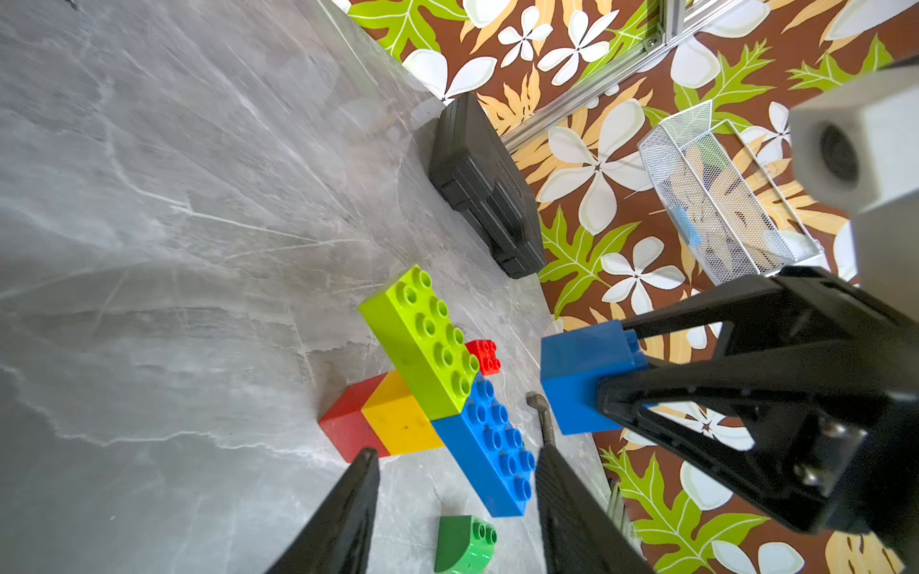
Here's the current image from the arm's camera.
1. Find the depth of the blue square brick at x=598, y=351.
approx. 14.0 cm
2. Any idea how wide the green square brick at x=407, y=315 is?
approx. 3.4 cm
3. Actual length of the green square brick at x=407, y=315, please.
approx. 6.4 cm
